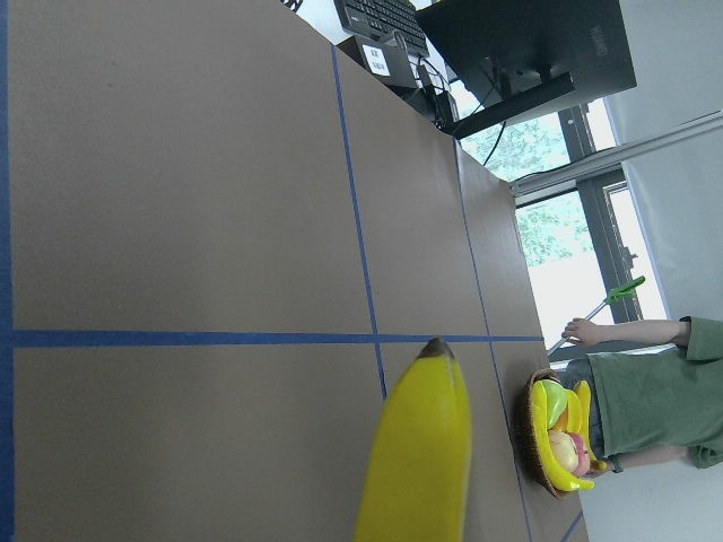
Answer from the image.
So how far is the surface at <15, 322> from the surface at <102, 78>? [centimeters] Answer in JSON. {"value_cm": 19.0}
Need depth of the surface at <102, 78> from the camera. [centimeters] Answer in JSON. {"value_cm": 37.7}
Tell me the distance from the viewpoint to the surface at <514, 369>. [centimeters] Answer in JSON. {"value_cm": 103.0}
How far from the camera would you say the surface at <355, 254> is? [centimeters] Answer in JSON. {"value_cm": 62.1}
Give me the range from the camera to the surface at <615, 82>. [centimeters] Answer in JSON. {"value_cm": 116.7}
